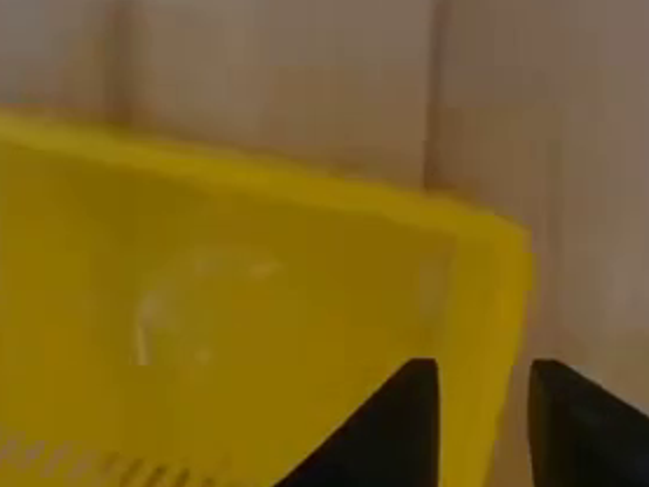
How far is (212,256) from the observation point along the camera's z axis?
0.183 meters

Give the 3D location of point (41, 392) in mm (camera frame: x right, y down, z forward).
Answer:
(-74, 40, 211)

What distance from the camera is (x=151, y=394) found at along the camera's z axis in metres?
0.205

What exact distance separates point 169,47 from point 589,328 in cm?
12.1

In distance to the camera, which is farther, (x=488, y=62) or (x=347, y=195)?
(x=488, y=62)

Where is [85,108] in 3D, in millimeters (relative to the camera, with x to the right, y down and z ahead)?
(-57, -32, 194)

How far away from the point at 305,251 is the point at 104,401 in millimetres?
74

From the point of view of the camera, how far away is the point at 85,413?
0.211 m

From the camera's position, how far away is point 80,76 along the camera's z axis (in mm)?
192

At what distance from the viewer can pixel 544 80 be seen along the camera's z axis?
0.167m

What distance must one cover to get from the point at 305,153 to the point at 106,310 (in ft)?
0.206

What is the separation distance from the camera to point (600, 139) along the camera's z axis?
16.7 cm

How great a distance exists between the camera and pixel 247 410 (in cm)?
20.0

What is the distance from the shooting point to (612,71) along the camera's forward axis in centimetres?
16.2

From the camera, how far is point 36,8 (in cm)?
19.0

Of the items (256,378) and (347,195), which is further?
(256,378)

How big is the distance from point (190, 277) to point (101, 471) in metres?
0.064

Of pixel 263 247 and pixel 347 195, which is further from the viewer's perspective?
pixel 263 247

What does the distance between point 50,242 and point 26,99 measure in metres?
0.036

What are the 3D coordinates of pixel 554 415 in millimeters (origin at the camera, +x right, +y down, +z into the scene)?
(27, 20, 86)
